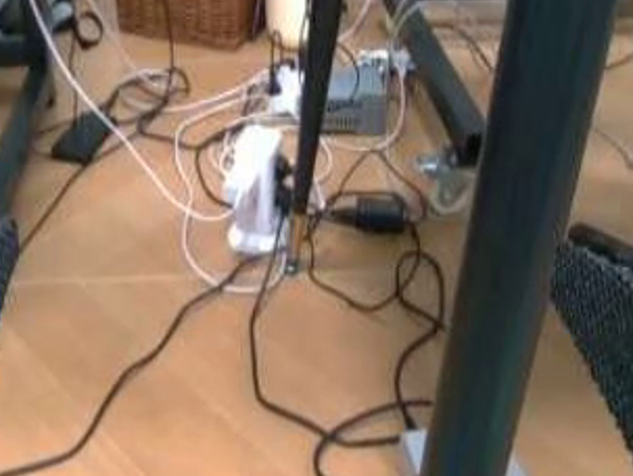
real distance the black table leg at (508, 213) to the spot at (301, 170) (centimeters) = 78.1
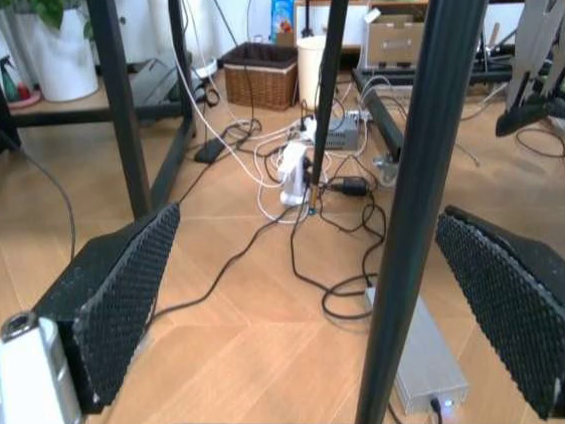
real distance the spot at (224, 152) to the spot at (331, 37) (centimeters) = 77.6
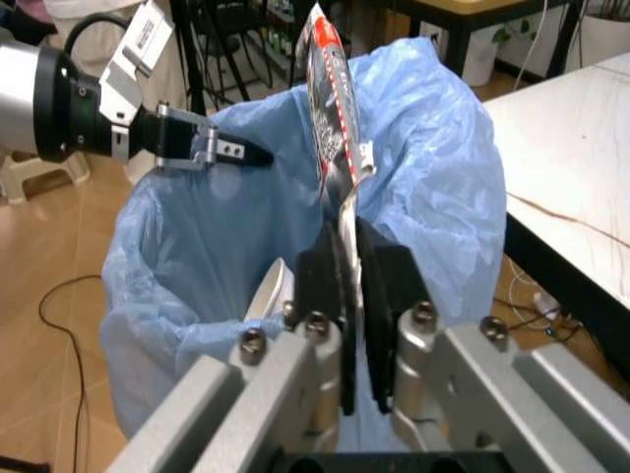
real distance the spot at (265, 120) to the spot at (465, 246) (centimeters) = 22.4
